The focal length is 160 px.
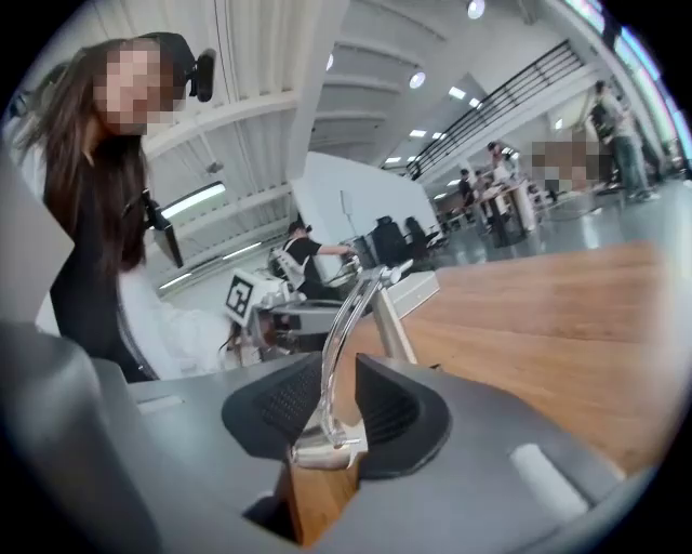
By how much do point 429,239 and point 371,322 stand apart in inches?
163.57

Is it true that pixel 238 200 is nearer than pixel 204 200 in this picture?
No

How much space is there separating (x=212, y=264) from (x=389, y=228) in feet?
17.120

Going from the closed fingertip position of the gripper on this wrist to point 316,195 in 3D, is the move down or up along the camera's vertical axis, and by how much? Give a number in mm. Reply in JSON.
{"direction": "up", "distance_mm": 1594}

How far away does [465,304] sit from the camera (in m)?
0.453

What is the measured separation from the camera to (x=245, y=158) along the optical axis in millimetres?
1907

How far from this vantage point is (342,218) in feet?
10.675

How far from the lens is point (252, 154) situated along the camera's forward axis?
6.188 ft

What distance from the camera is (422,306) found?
1.921 feet

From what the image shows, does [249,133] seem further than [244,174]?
No

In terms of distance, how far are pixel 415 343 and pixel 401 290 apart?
246mm

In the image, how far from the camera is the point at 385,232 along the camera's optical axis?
2.870 meters

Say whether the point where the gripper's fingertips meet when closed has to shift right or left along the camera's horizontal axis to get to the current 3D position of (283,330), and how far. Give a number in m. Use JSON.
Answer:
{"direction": "left", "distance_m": 0.074}

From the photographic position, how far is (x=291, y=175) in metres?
2.603

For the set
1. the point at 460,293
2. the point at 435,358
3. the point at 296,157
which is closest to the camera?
the point at 435,358

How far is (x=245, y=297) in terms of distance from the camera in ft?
0.690

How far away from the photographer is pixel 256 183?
8.560 ft

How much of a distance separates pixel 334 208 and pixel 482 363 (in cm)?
334.1

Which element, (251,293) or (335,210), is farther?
(335,210)

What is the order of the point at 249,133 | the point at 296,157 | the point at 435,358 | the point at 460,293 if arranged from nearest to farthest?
1. the point at 435,358
2. the point at 460,293
3. the point at 249,133
4. the point at 296,157

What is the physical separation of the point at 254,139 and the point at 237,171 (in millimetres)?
674

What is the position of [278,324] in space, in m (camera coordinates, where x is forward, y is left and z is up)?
(0.208, 0.088, -0.068)

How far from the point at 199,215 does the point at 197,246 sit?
1.469m

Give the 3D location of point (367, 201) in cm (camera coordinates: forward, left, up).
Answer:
(364.5, -55.5, 169.0)

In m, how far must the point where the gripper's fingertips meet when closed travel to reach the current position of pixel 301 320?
0.092

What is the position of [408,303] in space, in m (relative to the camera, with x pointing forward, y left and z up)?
(0.577, -0.239, -0.110)

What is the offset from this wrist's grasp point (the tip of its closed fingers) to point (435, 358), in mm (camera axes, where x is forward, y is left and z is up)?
(216, -217, -142)
